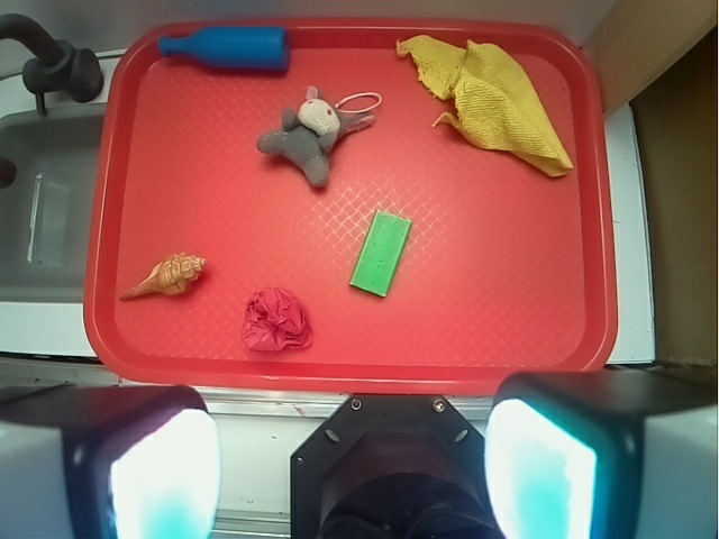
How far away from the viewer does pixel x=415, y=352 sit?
29.5 cm
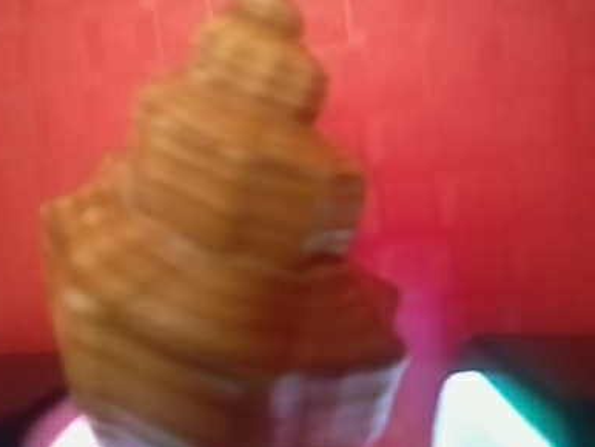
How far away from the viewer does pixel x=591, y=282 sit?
7.0 cm
